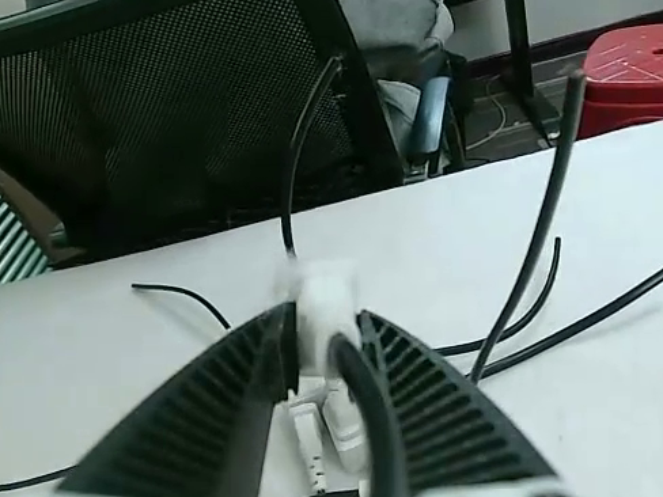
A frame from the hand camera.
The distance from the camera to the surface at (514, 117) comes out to 154.5 centimeters.
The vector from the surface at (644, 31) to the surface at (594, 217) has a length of 86.4 centimeters.
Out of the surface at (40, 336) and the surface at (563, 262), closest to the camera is the surface at (563, 262).
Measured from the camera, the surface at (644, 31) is 105.6 centimeters away.
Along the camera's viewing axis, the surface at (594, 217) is 36.8 centimeters out.
